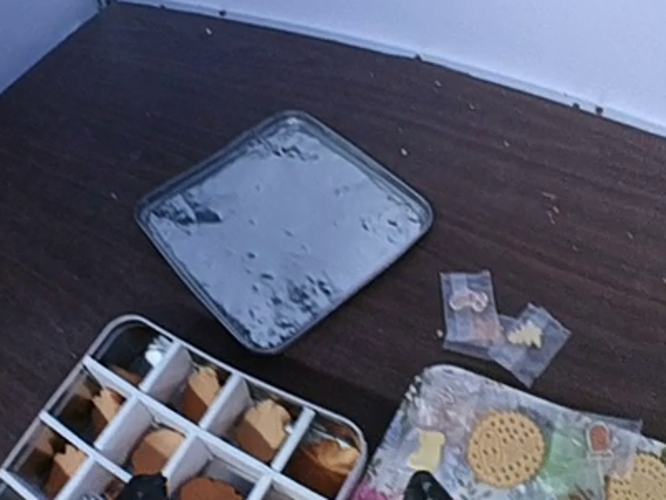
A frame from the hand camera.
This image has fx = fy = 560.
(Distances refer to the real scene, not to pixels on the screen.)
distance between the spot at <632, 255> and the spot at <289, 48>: 418 mm
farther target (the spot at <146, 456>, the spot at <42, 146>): The spot at <42, 146>
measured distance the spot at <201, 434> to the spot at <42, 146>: 391 mm
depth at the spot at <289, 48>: 602 mm
